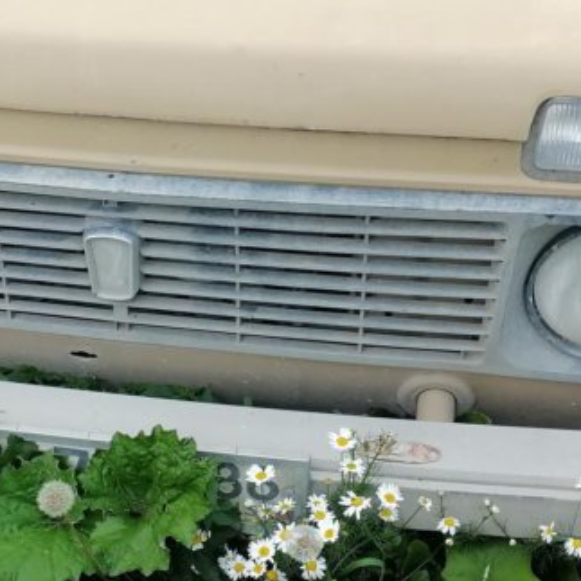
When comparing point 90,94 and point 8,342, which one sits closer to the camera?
point 90,94

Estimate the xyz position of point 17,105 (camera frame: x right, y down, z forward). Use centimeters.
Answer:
(-42, -29, 199)

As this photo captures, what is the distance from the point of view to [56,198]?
2.07m

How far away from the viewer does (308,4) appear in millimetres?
1969

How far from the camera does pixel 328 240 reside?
81.2 inches

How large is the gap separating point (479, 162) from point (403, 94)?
0.52 ft

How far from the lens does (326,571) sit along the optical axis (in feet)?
7.59

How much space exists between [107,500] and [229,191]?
21.8 inches

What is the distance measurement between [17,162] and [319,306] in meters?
0.54

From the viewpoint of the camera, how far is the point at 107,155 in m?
2.02

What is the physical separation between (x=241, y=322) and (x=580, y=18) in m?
0.71

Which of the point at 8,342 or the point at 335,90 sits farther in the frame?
the point at 8,342

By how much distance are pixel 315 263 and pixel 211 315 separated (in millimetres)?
220

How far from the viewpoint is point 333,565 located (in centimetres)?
233

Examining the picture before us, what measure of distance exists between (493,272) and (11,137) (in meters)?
0.78

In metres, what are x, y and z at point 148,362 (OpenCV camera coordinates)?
(-0.25, 0.13, 2.30)

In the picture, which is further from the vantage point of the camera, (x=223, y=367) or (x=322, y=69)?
(x=223, y=367)

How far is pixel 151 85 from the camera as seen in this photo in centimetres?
195

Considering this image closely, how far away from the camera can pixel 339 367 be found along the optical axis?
7.44ft

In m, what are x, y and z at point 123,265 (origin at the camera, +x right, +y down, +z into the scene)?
(-0.27, -0.04, 2.11)

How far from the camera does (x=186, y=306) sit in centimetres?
217
